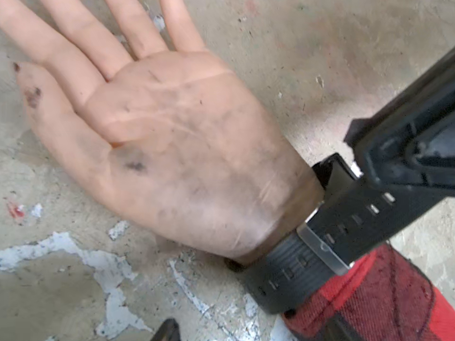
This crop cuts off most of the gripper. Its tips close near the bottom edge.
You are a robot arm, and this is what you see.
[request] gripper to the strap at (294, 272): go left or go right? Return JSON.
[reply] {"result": "right"}
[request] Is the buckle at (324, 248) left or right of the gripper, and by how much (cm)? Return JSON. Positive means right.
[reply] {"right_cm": 2.7}
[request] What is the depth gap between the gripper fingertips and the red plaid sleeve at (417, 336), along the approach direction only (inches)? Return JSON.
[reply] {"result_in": 0.7}
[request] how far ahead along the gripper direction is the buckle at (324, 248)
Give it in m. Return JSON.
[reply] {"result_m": 0.031}
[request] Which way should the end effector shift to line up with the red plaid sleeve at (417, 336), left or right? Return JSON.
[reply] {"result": "right"}
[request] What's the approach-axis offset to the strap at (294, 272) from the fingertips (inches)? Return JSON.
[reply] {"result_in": 1.2}
